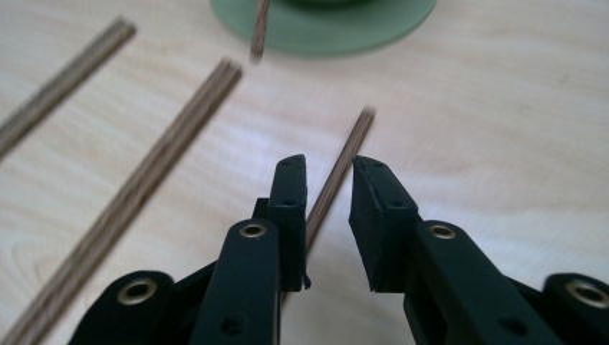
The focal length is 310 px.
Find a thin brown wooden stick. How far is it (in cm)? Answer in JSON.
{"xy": [58, 292], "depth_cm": 12.9}
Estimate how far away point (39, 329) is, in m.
0.12
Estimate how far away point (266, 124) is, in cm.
16.5
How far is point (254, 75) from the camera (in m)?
0.18
